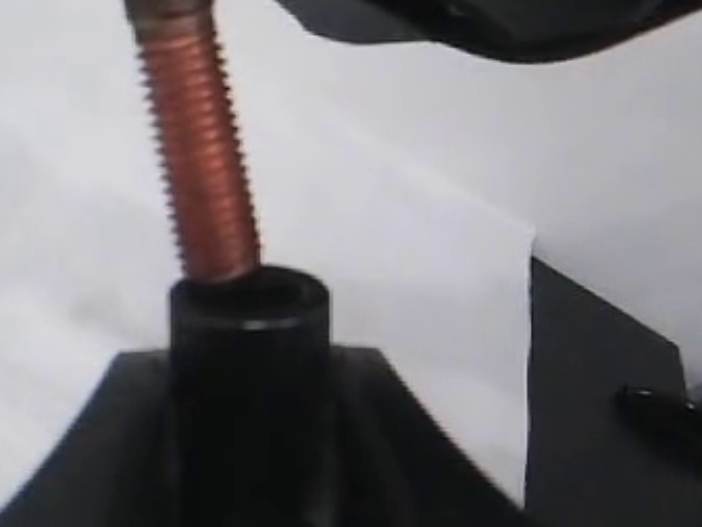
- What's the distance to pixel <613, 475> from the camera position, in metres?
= 0.570
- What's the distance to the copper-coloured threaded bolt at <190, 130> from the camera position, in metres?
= 0.101
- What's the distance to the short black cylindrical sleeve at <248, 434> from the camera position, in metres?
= 0.100
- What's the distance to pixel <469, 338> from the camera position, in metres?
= 0.588
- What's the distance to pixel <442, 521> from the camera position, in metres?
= 0.084
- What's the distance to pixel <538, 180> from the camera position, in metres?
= 0.680
